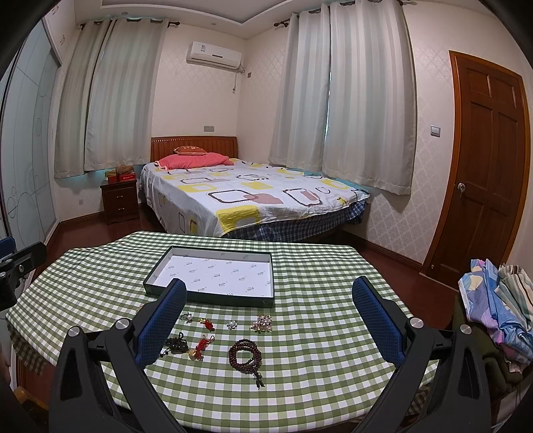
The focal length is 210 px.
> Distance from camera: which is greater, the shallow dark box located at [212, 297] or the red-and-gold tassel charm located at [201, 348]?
The shallow dark box.
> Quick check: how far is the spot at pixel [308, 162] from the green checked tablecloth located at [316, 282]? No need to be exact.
Around 173 cm, point to point.
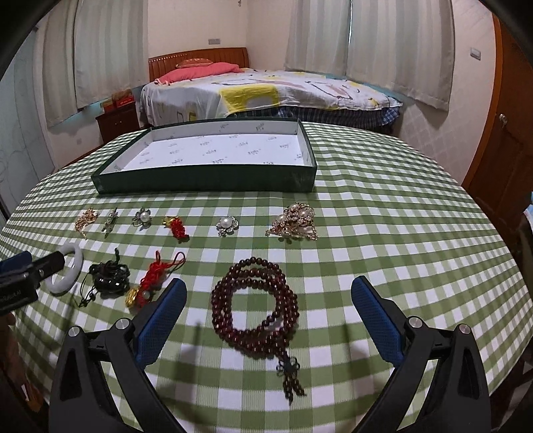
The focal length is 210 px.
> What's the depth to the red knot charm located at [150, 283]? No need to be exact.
I'd say 14 cm.
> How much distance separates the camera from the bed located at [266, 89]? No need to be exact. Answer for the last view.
Approximately 58 cm.
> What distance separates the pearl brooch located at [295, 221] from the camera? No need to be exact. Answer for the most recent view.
Somewhere near 19 cm.
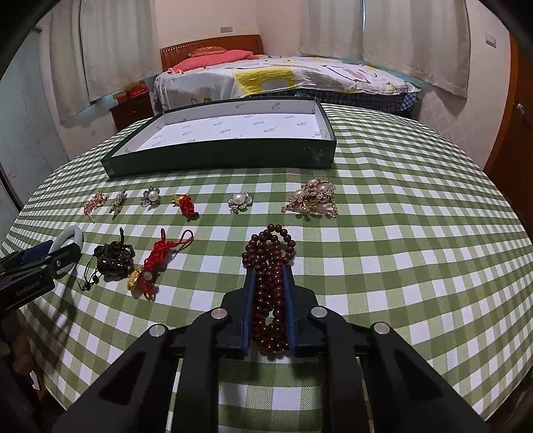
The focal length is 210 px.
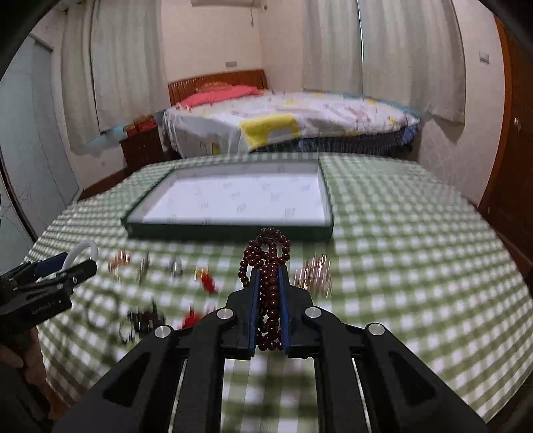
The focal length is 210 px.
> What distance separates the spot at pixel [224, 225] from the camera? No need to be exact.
That's 25 cm.
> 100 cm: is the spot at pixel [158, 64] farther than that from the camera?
Yes.
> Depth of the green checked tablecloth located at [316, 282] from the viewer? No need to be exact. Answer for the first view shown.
Its depth is about 56 cm.
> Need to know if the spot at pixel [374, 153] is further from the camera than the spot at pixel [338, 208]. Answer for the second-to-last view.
Yes.
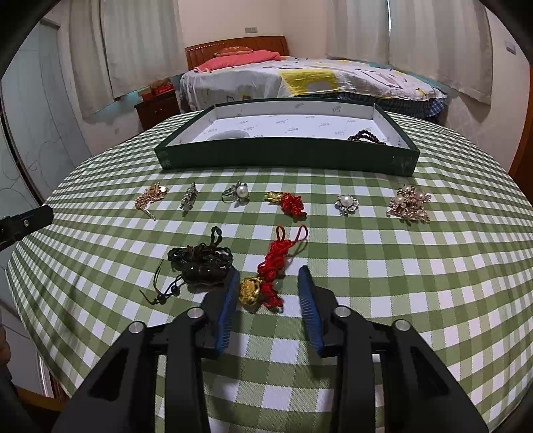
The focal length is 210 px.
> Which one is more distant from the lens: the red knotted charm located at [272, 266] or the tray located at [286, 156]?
That would be the tray.
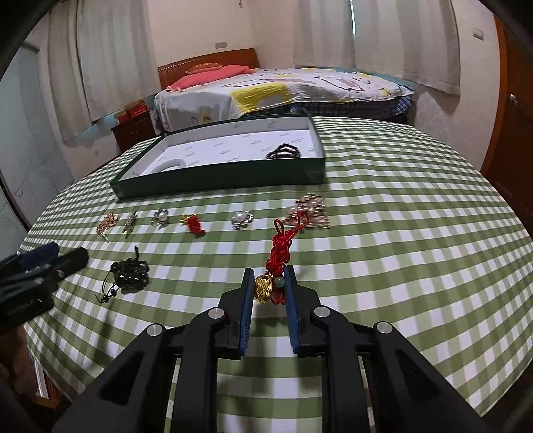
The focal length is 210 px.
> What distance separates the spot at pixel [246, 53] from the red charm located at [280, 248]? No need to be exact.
Somewhere around 313 cm.
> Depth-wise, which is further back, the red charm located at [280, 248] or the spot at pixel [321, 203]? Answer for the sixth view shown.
The spot at pixel [321, 203] is deeper.
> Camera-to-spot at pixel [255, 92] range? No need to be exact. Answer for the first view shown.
Roughly 258 cm.
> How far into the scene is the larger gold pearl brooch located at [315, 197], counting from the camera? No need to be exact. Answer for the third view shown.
Approximately 17 cm.
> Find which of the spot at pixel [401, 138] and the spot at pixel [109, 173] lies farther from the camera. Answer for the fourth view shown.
The spot at pixel [109, 173] is further.
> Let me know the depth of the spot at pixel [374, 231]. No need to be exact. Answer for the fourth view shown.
It's about 27 cm away.
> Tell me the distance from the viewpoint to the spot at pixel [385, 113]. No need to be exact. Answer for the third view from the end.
Estimated at 105 cm.
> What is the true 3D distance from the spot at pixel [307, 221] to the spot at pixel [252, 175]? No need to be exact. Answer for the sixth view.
It's about 9 cm.
